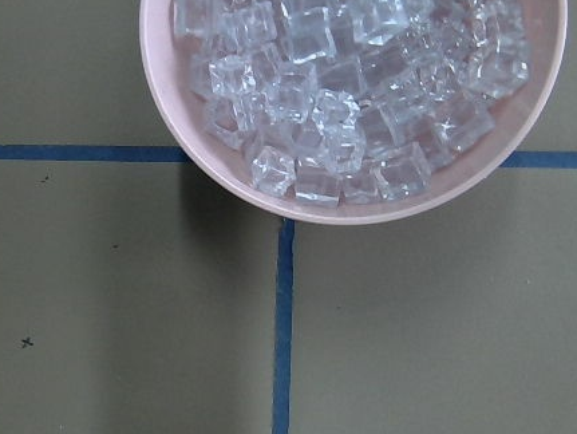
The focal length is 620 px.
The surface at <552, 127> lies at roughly 15.7 in from the camera.
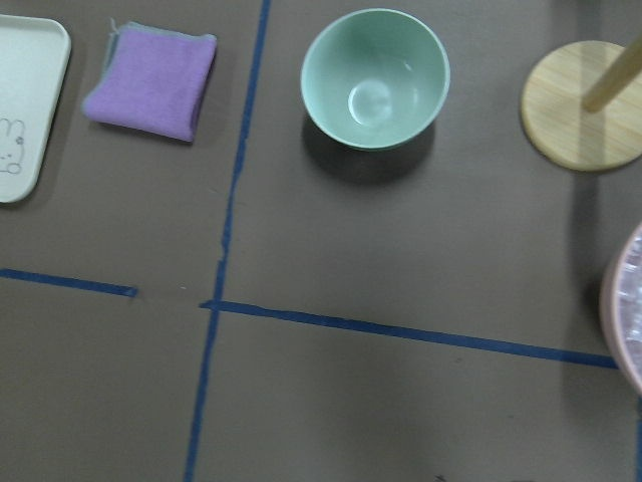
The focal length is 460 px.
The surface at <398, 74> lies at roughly 18.2 in from the camera.
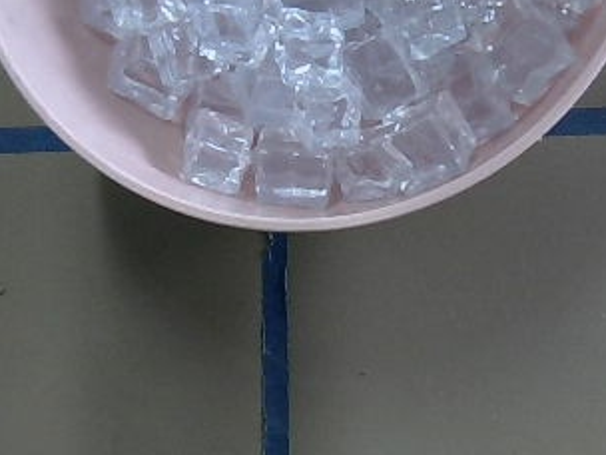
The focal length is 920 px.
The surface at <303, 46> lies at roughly 12.1 in from the camera.
